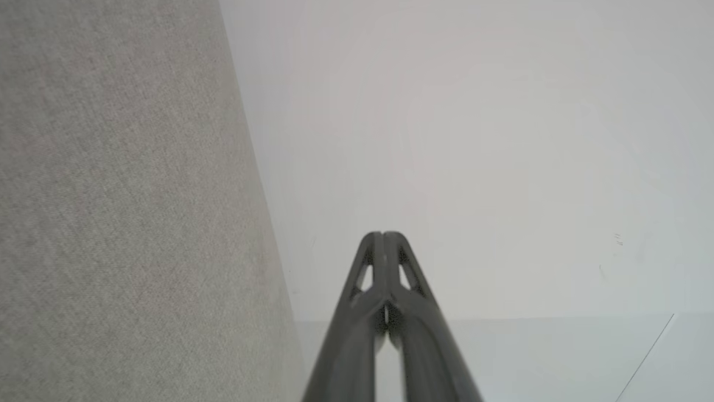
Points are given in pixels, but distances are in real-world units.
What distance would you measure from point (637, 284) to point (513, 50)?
563 millimetres

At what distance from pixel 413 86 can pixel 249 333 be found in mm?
388

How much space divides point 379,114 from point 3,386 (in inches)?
19.44

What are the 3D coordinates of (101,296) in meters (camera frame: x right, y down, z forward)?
(-0.126, 0.047, 0.188)

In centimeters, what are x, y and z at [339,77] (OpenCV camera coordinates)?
(-2.5, -18.2, 53.0)

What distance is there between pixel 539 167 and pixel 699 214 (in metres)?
0.317

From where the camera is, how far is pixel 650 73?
1.506ft

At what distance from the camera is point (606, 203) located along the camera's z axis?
1.941ft

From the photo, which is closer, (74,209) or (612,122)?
(74,209)

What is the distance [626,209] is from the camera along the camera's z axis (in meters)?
0.594

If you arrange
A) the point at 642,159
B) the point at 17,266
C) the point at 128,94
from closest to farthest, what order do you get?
the point at 17,266
the point at 128,94
the point at 642,159

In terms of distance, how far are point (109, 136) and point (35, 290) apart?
0.080m

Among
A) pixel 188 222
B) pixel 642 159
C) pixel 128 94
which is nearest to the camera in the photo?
pixel 128 94

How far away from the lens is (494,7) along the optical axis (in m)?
0.452

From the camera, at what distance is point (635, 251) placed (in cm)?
64.3

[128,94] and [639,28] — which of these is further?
[639,28]

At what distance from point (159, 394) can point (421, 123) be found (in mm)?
464

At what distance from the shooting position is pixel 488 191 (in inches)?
24.10

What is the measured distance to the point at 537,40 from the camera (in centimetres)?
46.3

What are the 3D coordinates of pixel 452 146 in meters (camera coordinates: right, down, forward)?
(0.156, -0.088, 0.575)

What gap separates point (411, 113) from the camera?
1.808 feet

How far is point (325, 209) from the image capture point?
0.672 metres

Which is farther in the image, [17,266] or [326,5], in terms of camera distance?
[326,5]
